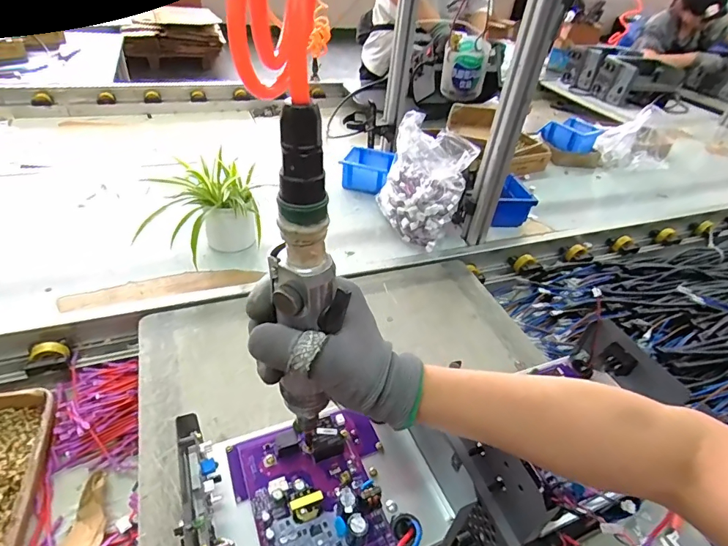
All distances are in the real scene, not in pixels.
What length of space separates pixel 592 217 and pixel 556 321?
652 millimetres

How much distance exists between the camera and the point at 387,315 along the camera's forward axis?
0.74 meters

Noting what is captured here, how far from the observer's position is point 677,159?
1312mm

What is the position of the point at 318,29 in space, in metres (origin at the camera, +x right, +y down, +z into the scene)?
(-0.164, -0.870, 1.545)

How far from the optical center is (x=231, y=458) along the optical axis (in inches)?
15.39

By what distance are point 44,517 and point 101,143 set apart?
108.6 cm

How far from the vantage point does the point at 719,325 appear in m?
0.85

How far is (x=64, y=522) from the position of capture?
0.52 meters

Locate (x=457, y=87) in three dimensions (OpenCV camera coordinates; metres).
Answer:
(0.134, -0.266, 0.620)

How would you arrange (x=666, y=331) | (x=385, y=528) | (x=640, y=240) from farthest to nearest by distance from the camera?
(x=640, y=240) → (x=666, y=331) → (x=385, y=528)

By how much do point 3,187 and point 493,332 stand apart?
1.04m

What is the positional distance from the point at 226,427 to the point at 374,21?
5.271ft

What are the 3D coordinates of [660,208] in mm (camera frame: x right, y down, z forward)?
(869, -190, 1268)

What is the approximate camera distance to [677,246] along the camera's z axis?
41.89 inches

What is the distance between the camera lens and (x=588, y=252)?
96.1 cm

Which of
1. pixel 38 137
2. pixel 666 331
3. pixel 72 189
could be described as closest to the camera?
pixel 666 331

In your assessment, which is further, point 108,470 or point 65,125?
point 65,125

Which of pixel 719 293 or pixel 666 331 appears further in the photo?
pixel 719 293

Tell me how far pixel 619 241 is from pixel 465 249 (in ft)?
1.36

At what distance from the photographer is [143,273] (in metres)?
0.76

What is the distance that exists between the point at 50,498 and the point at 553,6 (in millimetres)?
955

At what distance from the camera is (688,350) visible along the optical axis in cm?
77.3
